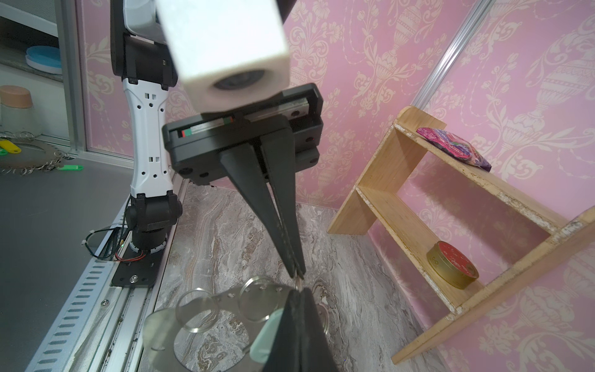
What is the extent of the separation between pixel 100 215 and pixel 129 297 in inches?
8.49

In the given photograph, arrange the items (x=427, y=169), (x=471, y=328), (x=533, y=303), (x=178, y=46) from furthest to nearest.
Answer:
(x=427, y=169) > (x=471, y=328) > (x=533, y=303) > (x=178, y=46)

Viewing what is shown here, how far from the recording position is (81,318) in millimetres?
344

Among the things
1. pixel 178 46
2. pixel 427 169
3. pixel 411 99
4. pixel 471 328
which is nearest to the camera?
pixel 178 46

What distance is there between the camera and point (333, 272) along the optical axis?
0.65 meters

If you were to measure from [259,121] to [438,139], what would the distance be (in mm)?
507

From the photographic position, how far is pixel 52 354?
11.97 inches

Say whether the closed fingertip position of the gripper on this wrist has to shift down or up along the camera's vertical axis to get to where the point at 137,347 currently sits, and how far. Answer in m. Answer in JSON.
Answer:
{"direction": "down", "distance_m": 0.208}

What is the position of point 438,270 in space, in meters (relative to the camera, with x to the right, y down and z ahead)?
(0.320, 0.193, 0.481)

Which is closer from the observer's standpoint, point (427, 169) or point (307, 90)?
point (307, 90)

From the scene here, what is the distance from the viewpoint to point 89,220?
0.47 metres

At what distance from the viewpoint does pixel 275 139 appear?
0.405 feet

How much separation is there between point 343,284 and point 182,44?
685mm

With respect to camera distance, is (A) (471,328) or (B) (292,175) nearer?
(B) (292,175)

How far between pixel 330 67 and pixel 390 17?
219mm

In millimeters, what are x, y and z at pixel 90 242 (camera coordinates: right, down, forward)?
(-435, 120, 435)

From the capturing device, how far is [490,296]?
1.238ft

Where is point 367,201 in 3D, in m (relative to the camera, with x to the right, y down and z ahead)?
(0.209, 0.058, 0.638)

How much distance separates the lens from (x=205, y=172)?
0.14m

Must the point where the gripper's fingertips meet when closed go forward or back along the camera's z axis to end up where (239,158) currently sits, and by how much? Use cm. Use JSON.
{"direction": "forward", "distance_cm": 2.5}

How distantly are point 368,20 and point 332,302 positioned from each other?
2.541ft

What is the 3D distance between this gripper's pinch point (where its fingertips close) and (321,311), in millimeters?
512

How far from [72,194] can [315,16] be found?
75.8 centimetres

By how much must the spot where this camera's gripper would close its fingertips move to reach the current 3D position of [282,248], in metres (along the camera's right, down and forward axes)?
(-0.009, -0.015, 0.025)

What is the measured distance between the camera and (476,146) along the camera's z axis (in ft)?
2.06

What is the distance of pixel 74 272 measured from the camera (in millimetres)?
386

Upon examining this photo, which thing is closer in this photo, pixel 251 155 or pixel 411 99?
pixel 251 155
